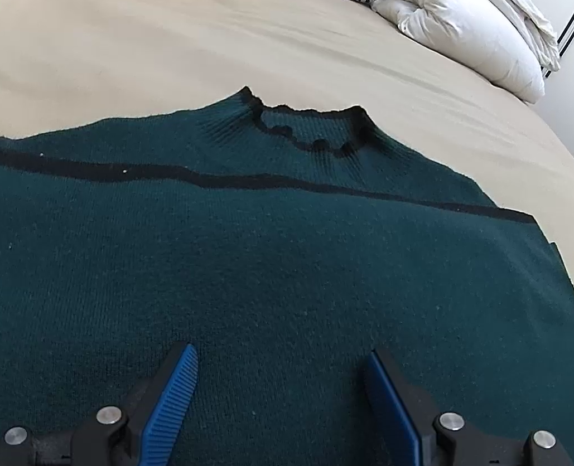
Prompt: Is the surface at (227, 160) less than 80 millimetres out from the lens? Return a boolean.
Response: False

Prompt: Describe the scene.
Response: A dark green knitted garment with black trim lies spread out on a beige surface. Bunched white fabric sits at the top right, and two dark gripper fingers with blue parts reach in from the bottom edge.

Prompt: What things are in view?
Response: A dark green garment with black trim, a beige surface, some white fabric at the top right, and two gripper fingers.

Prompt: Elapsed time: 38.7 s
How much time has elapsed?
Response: 38.7 s

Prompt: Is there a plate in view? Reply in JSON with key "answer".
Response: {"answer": "no"}

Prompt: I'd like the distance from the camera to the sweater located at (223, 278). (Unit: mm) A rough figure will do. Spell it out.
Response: One hundred thirty-one millimetres

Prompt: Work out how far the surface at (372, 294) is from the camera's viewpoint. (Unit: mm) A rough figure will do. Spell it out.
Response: One hundred forty-three millimetres

